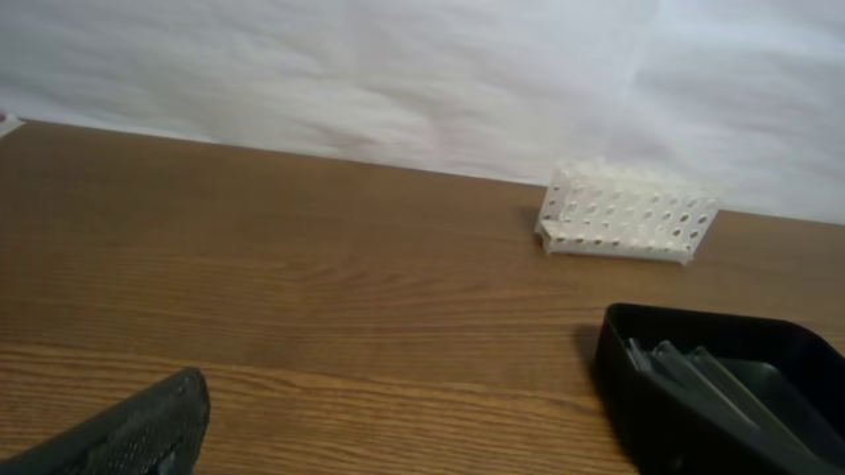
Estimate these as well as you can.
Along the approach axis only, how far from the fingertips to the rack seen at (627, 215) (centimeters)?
37.0 cm
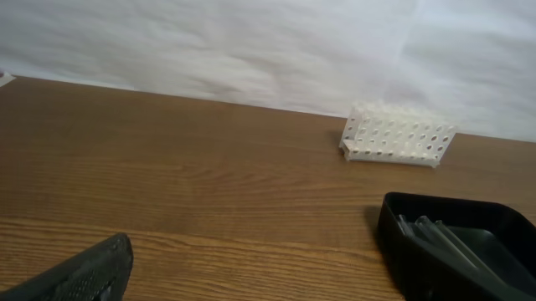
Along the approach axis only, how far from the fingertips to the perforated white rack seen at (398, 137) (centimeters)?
37.0 cm
